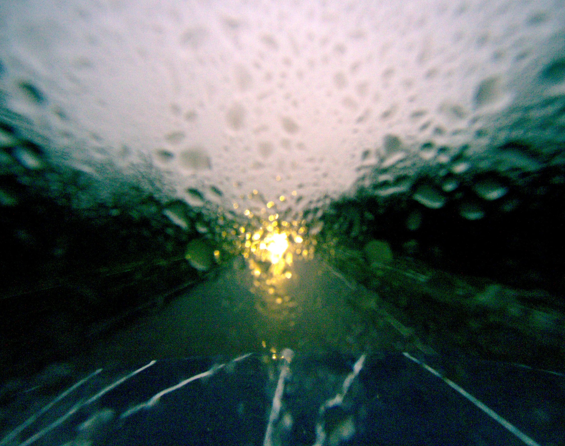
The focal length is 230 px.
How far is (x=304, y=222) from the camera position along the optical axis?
206ft

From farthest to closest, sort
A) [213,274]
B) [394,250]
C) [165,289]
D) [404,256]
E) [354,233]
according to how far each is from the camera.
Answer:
[354,233] > [394,250] > [404,256] > [213,274] > [165,289]

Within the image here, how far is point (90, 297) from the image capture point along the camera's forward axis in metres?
4.65

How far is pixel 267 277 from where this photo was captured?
886 centimetres

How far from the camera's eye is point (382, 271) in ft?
31.3

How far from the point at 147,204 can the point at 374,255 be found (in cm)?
2247

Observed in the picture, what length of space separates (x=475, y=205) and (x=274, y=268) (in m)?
12.0

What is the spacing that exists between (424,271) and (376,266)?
7.03ft

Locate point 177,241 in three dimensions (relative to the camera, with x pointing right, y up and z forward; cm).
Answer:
(-1218, -221, 2676)

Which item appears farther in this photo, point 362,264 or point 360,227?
point 360,227

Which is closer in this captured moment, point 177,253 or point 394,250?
point 394,250

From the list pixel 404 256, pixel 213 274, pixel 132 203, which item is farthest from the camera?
pixel 132 203

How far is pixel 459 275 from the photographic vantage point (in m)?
9.71

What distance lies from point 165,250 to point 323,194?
31110 millimetres

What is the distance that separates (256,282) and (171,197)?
113 feet

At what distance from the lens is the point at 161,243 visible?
23.3 metres

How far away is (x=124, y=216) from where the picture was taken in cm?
2431

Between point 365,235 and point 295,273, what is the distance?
1910 centimetres

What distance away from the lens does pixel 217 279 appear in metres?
8.80

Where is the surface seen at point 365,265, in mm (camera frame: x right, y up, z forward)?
(4414, -2249, 11836)

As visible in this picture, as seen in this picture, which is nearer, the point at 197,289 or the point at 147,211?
the point at 197,289

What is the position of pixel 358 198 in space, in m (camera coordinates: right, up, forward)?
(10.45, 3.37, 31.15)

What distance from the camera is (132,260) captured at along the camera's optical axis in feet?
57.3
